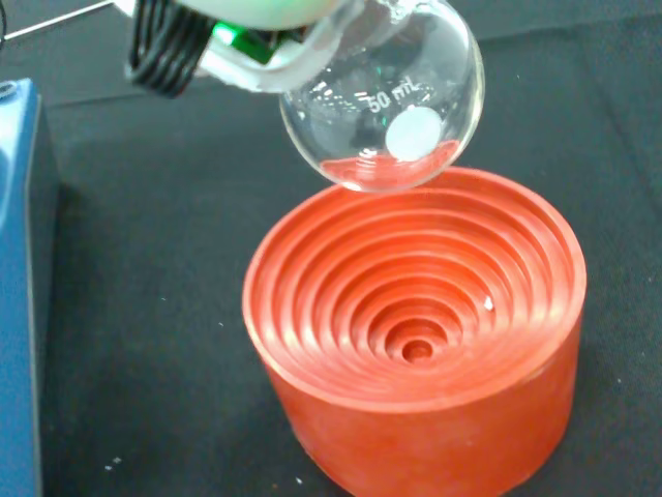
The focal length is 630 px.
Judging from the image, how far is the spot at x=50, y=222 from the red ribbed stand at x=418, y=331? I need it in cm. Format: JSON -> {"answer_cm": 18.5}
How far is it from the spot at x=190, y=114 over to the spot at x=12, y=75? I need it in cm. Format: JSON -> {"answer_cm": 18.1}
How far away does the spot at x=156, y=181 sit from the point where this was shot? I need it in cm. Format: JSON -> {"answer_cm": 32.4}
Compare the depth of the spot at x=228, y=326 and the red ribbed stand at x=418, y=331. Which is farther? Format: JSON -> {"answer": "spot at x=228, y=326"}
